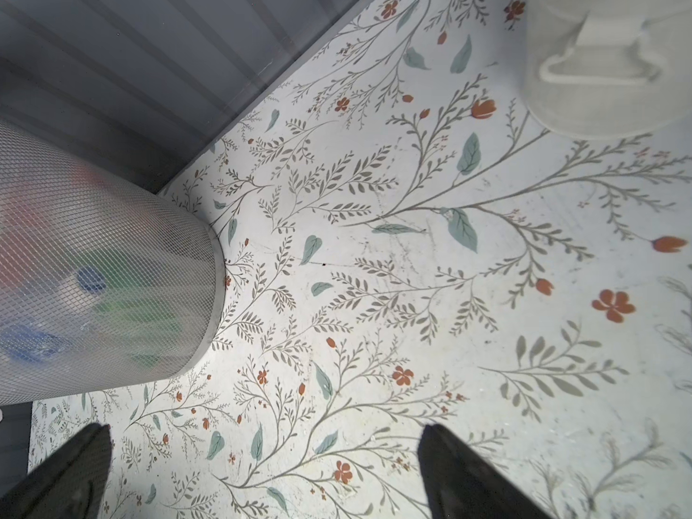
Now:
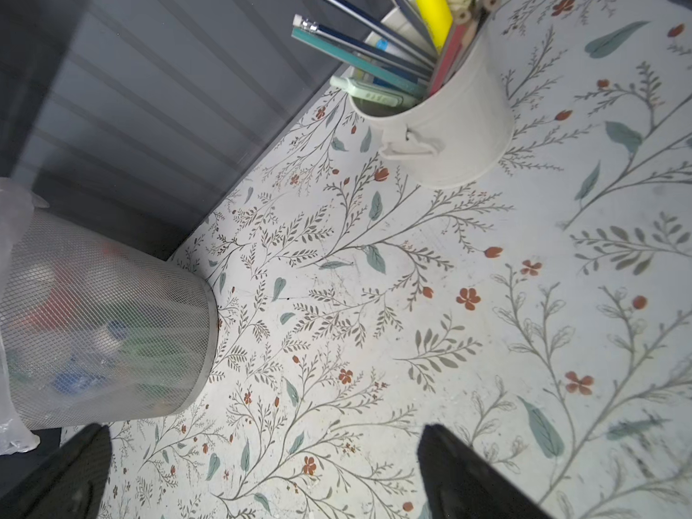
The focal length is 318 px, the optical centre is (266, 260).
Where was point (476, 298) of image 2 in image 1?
[628, 307]
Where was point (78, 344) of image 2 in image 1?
[47, 310]
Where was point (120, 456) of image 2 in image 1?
[103, 410]
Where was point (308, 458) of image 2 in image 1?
[342, 464]
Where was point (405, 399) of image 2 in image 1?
[491, 422]
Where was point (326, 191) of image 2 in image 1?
[391, 126]
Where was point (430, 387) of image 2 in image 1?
[533, 413]
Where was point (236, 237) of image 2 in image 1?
[253, 175]
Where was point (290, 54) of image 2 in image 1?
out of view
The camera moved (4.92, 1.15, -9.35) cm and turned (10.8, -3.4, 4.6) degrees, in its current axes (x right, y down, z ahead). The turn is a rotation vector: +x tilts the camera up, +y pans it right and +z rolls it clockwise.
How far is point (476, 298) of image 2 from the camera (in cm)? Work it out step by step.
In image 1: (628, 307)
Lens distortion: small
With the camera's turn undone = (628, 307) rotated by (-10.8, 3.4, -4.6) degrees = (696, 343)
Disparity in x = 696 - 476 = 220 px
Pixels from centre = 696 - 266 = 430 px
Depth = (focal length * move right - pixels from centre * move ahead) / disparity = (318 * 4.92 - 430 * (-9.35)) / 220 = (1564.56 - (-4020.5)) / 220 = 5585.06 / 220 = 25.4 cm
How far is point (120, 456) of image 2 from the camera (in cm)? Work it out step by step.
In image 1: (103, 410)
Lens distortion: small, but non-square pixels can throw off triangulation
Depth ~ 55.8 cm
